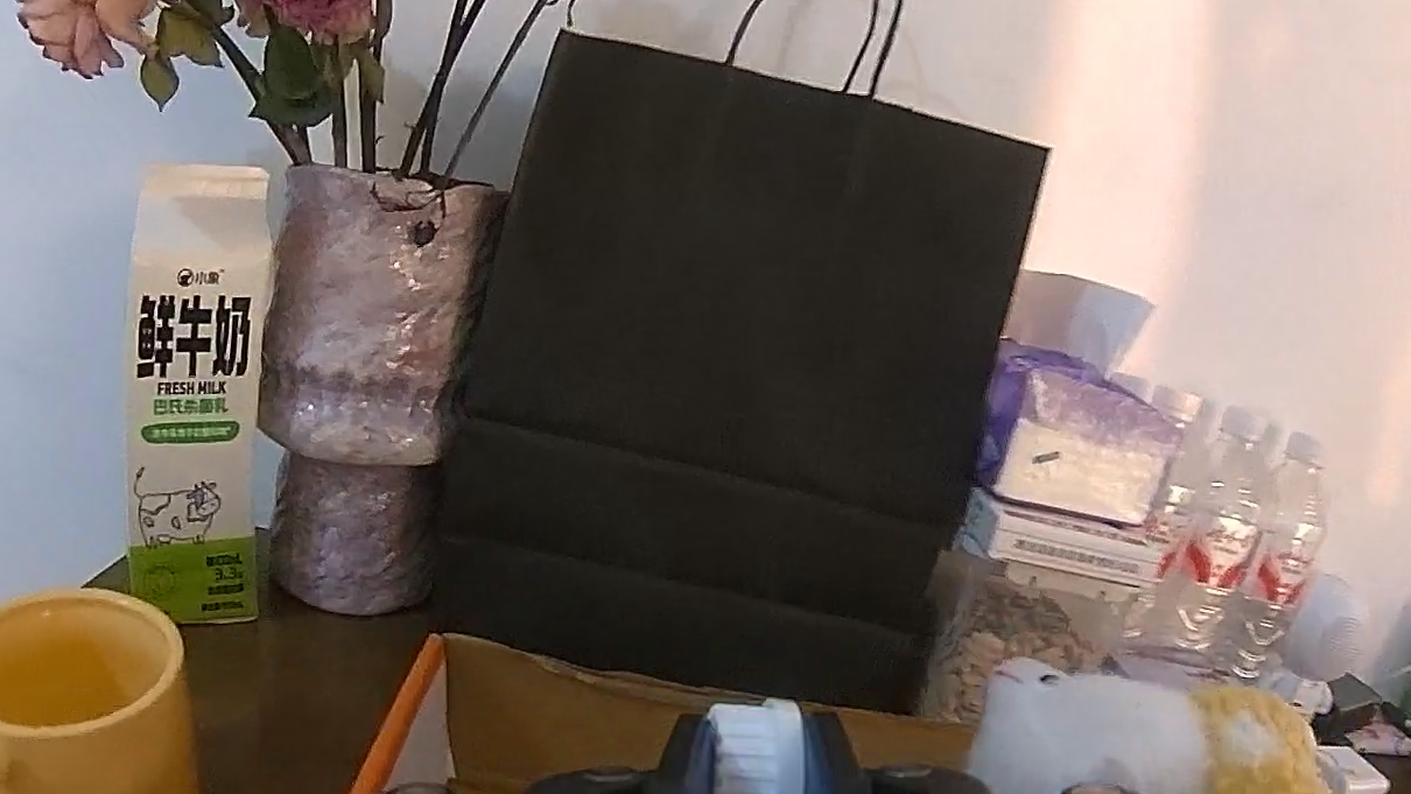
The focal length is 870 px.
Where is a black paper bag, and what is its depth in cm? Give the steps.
Pixel: (732, 385)
Opposite edges: (494, 264), (987, 379)
Size in pixels = sqrt((987 - 494)^2 + (379 - 264)^2) = 506 px
Real size ≈ 25.0 cm
Distance from the camera = focal length * real size / size in pixels = 870 * 25.0 / 506 = 43.0 cm
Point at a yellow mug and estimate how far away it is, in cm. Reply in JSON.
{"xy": [62, 770], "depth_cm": 19.6}
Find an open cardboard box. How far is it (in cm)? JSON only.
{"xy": [557, 723], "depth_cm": 34.2}
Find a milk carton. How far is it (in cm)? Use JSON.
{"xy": [196, 397], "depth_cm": 35.5}
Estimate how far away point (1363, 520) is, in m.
0.601
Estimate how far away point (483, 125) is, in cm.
45.2
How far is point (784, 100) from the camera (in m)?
0.388
